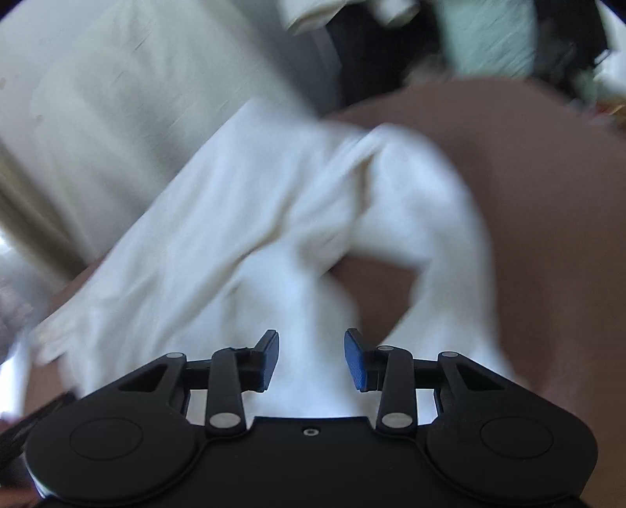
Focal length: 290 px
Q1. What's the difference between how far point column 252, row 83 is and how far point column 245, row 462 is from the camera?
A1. About 20.8 in.

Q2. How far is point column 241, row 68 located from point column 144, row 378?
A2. About 28.1 in.

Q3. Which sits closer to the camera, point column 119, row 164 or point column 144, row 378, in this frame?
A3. Point column 144, row 378.

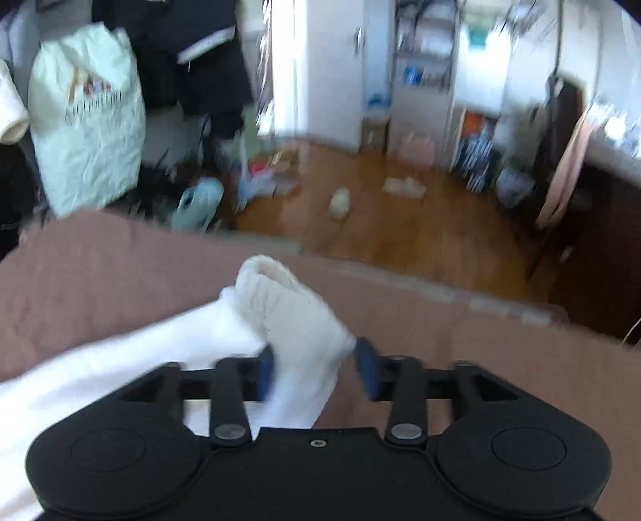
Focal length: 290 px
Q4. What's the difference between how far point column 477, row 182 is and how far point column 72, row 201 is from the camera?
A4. About 73.4 in.

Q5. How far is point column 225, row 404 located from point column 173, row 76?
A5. About 48.4 in.

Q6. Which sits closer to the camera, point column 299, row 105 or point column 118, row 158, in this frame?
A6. Point column 118, row 158.

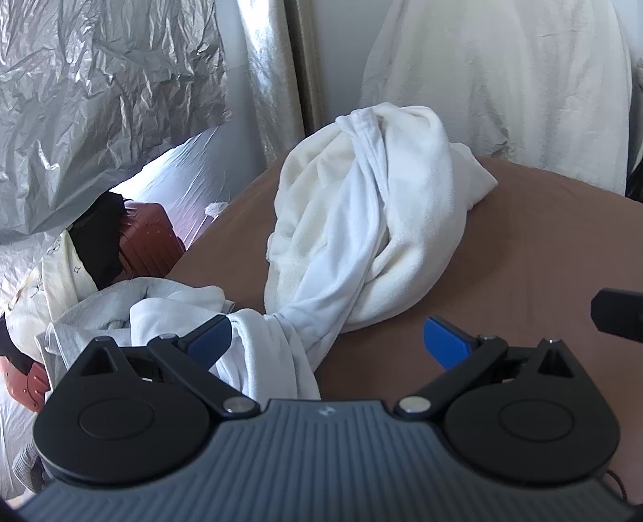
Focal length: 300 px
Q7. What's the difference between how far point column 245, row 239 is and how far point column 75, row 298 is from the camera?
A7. About 6.0 in.

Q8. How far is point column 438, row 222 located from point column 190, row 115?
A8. About 31.0 in.

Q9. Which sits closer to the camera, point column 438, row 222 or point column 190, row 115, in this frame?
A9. Point column 438, row 222.

